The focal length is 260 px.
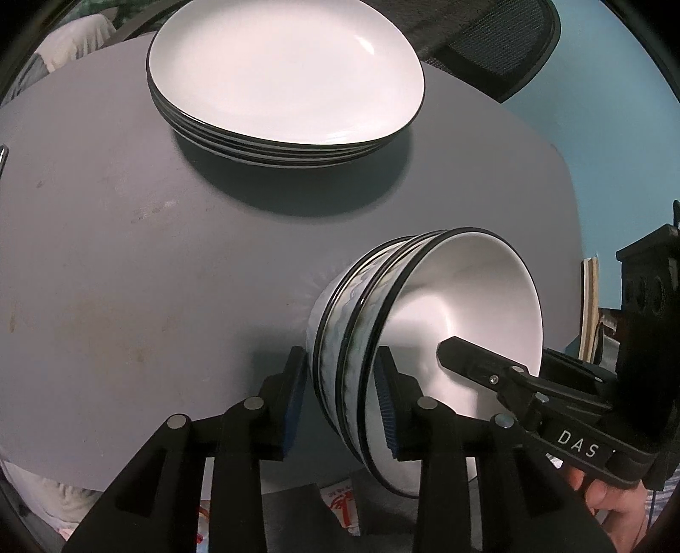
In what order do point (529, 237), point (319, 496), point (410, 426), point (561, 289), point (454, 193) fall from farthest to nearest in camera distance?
1. point (561, 289)
2. point (529, 237)
3. point (454, 193)
4. point (319, 496)
5. point (410, 426)

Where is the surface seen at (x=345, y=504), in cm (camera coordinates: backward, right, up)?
(-15.4, 0.6, -17.0)

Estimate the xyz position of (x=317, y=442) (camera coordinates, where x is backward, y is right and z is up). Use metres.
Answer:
(-0.150, -0.013, -0.101)

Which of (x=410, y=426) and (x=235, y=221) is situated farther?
(x=235, y=221)

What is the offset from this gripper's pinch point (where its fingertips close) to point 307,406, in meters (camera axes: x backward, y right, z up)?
(-0.017, -0.018, -0.038)

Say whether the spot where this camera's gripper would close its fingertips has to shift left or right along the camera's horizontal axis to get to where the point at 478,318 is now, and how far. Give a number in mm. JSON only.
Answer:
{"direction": "right", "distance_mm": 83}

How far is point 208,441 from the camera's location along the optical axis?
0.205 feet

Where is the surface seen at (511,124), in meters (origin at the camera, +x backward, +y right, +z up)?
(-0.229, 0.218, 0.206)

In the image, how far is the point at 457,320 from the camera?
14.9cm

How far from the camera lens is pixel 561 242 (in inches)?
10.88

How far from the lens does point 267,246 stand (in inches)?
5.39

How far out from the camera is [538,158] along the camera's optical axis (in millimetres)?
252

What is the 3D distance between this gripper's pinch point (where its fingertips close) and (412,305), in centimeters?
5.3

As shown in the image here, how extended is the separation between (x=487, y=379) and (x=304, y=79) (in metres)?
0.20

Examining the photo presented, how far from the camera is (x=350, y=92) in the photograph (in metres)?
0.13

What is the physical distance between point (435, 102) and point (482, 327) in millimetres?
193

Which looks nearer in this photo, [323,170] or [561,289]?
[323,170]

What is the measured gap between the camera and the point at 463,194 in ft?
0.62

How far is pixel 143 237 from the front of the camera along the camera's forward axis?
0.11 metres

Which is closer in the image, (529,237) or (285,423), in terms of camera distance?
(285,423)

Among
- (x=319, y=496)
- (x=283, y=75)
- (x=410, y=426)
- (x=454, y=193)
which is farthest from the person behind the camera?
(x=454, y=193)

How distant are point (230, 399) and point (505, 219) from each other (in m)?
0.27

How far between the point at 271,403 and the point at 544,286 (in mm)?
329

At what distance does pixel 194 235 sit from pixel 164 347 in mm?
63

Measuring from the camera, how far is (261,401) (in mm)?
75

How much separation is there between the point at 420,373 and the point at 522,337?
6.5 cm

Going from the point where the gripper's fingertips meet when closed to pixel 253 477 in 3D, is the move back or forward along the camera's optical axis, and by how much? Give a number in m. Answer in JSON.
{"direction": "back", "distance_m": 0.083}
